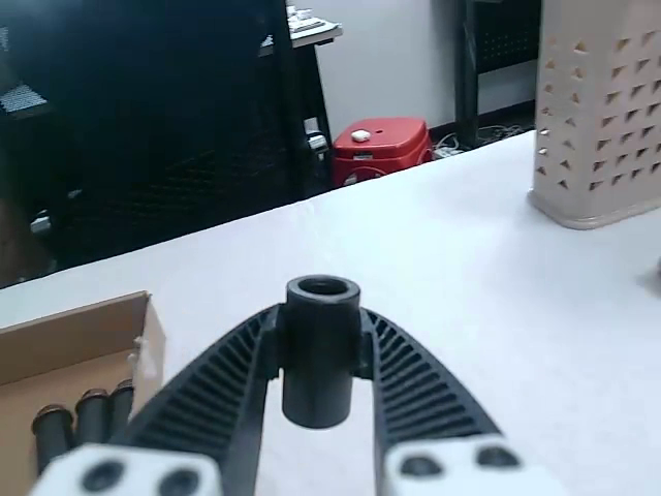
| camera-to-black sleeve at pixel (321, 310) distance | 117 mm |
| farthest of the spot at pixel (520, 157) and the spot at pixel (132, 234) | The spot at pixel (132, 234) |
| further back: the spot at pixel (29, 207) or the spot at pixel (196, 308) | The spot at pixel (29, 207) |
